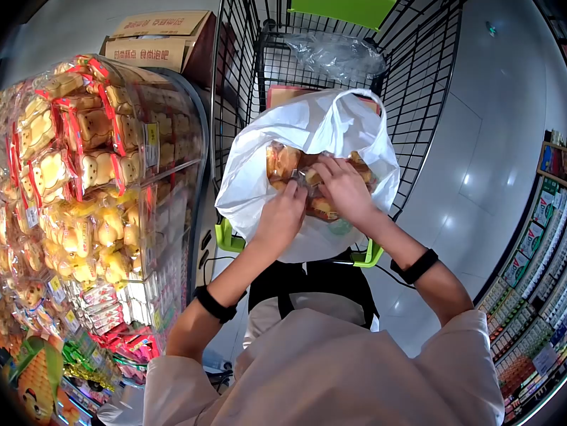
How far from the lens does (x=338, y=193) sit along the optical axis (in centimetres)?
33.7

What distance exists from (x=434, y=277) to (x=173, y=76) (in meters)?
0.77

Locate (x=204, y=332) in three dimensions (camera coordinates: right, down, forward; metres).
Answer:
(-0.117, 0.174, 0.270)

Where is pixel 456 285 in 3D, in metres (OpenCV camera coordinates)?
(0.245, 0.104, 0.226)

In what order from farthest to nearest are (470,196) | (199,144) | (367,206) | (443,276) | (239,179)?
(470,196), (199,144), (239,179), (367,206), (443,276)

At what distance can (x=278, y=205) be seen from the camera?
13.48 inches

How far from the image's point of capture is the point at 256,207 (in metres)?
0.40

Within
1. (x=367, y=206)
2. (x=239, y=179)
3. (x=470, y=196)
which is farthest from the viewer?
(x=470, y=196)

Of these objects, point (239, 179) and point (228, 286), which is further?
point (239, 179)

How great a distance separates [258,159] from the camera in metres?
0.43

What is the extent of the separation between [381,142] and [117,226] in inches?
19.12

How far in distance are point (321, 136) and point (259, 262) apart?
0.22m

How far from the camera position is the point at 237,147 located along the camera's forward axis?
0.38 metres

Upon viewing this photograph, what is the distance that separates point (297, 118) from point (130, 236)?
38.9cm

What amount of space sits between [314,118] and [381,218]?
20.8cm

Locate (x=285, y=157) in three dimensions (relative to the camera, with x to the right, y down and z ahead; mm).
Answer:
(3, -117, 456)

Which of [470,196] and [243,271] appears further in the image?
[470,196]

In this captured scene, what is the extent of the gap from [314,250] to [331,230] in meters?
0.07

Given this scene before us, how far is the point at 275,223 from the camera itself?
1.081 ft

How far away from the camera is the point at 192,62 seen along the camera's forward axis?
0.55 metres

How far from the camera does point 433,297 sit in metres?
0.24

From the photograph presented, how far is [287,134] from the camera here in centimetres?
34.9
